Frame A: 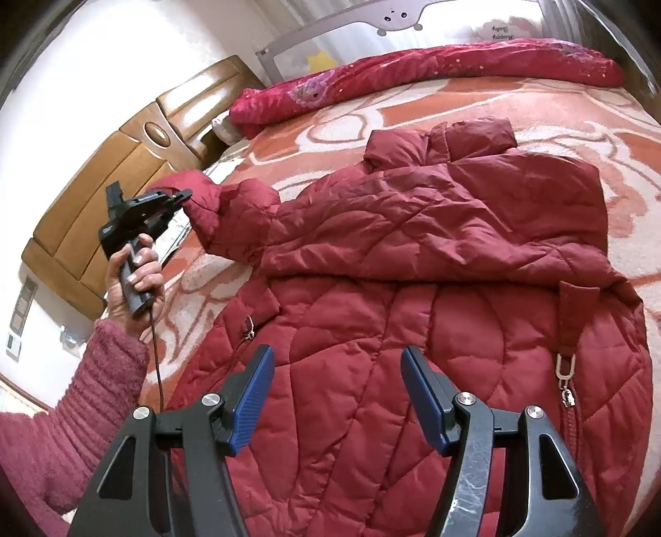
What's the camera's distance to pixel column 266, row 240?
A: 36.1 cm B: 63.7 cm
A

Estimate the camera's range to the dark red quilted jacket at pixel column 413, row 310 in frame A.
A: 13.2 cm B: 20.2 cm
B

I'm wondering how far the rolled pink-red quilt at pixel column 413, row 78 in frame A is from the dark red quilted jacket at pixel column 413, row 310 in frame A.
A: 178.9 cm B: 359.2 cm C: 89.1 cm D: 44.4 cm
C

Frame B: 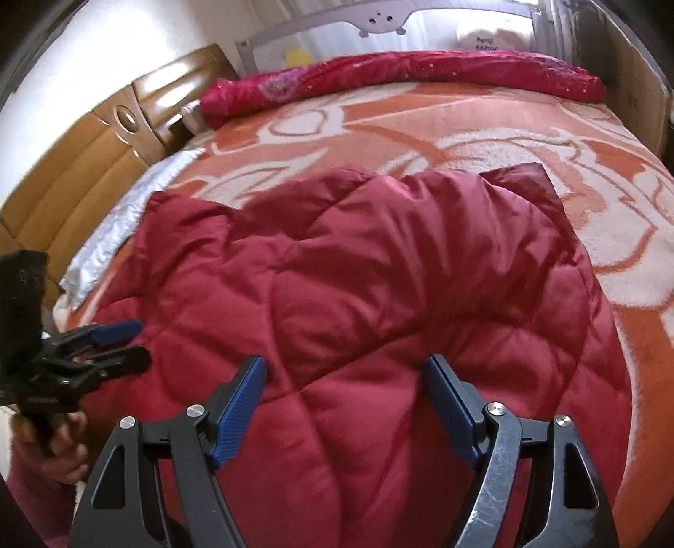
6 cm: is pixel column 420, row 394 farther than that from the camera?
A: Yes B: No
A

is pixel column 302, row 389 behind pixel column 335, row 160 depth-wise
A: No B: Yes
A

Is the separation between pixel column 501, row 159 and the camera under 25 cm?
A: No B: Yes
A

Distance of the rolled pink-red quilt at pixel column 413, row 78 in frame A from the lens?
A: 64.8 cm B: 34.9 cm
A

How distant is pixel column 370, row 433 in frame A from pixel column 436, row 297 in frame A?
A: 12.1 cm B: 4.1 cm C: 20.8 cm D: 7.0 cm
A

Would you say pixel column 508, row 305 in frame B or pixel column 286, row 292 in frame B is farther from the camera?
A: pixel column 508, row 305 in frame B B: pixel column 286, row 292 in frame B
B

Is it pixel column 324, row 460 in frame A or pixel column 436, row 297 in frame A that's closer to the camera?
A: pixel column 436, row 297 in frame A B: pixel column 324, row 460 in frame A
B

